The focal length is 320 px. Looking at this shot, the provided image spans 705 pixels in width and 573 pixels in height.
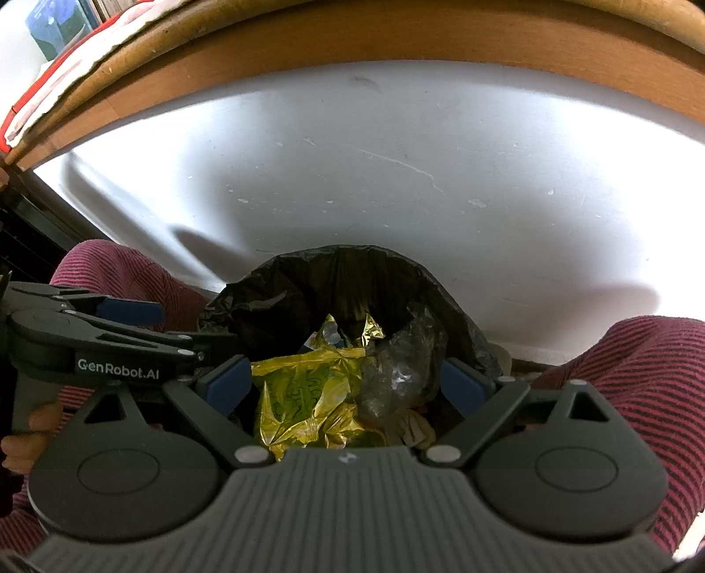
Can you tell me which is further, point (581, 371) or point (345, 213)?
point (345, 213)

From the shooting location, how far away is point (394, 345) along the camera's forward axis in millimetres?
348

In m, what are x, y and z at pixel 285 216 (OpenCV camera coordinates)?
(-0.071, -0.073, 0.362)

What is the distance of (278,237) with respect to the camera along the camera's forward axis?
0.42 metres

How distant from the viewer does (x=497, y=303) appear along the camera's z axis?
37.6 centimetres

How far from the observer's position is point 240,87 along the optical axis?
20.6 centimetres

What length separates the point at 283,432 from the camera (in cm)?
32.8

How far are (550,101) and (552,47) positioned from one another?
54 millimetres

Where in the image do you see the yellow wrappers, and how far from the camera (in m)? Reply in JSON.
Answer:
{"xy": [308, 396], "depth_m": 0.360}

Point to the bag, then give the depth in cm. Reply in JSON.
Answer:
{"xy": [331, 273], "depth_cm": 33.9}

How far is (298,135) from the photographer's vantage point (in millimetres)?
242

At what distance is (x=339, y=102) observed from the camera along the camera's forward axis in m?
0.20

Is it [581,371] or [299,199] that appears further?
[299,199]

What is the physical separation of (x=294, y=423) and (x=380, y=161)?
281 mm

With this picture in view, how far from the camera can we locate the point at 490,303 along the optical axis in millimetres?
383

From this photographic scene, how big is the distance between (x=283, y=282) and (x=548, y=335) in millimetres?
367

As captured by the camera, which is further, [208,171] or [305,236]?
[305,236]

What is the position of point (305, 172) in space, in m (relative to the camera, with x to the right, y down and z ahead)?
(-0.038, -0.098, 0.282)

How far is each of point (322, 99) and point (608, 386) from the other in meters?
0.27
